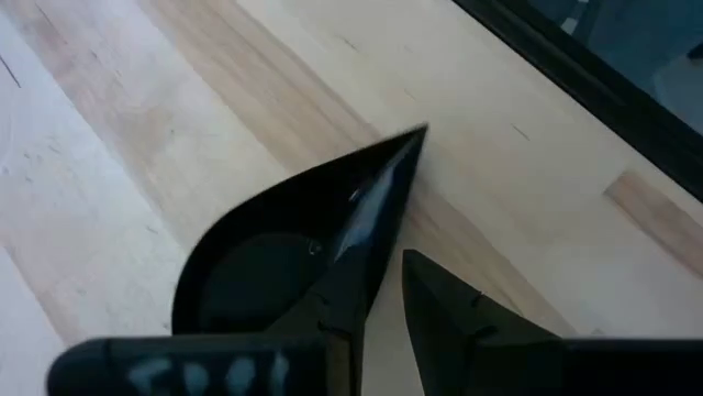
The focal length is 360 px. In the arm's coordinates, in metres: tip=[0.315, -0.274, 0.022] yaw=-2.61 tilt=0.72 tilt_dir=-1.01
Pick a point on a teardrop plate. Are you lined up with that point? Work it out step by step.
Teardrop plate: at (297, 248)
Spot straight below the gripper: (387, 263)
Offset right in the picture ≈ -0.028 m
Offset up in the picture ≈ 0.005 m
Picture right, in the arm's axes = (cos(yaw), sin(yaw)) = (cos(-2.61), sin(-2.61)) = (-0.862, -0.507)
Picture up, in the arm's axes = (-sin(yaw), cos(yaw)) = (0.507, -0.862)
Move = offset right * picture right + offset up * picture up = -0.028 * (-0.862, -0.507) + 0.005 * (0.507, -0.862) = (0.027, 0.010) m
Target = tip + move = (0.315, -0.274) + (0.027, 0.010) = (0.342, -0.264) m
Distance to move = sqrt(0.027^2 + 0.010^2) = 0.029 m
Lined up (within 0.02 m)? 0.029 >= 0.02, so no
